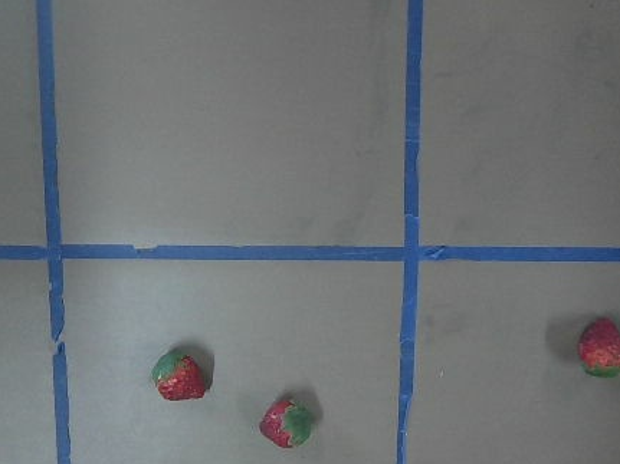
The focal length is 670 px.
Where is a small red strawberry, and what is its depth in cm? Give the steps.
Location: (602, 345)
Endpoints: (590, 325), (615, 375)
Size in the image = √((615 − 590)² + (375 − 325)²) = 56 px
Actual size ≈ 3.6 cm
Distance from the camera = focal length × actual size / size in the image = 670 × 3.6 / 56 = 43.1 cm
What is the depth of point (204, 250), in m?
0.457
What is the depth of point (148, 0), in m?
0.432
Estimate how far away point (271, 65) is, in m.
0.438
